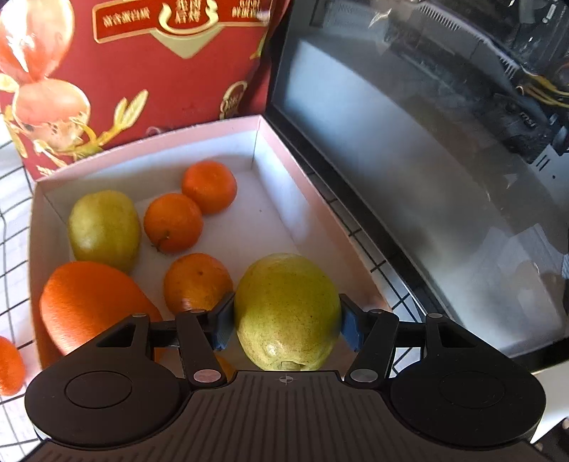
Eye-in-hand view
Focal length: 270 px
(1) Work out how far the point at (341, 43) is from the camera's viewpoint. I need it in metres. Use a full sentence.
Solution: Measured from the camera, the point at (341, 43) is 0.206 metres away.
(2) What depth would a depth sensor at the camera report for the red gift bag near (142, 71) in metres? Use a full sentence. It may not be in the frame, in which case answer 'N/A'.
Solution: Relative to the camera, the red gift bag near (142, 71) sits at a depth of 0.132 metres.
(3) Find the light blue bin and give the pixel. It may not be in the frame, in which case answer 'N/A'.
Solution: N/A
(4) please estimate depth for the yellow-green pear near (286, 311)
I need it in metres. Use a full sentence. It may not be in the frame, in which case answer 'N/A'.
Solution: The yellow-green pear near (286, 311) sits 0.111 metres from the camera.
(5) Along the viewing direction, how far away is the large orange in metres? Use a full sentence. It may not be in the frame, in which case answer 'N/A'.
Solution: In this image, the depth of the large orange is roughly 0.102 metres.
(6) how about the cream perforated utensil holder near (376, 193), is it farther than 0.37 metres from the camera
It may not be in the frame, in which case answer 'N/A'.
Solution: N/A
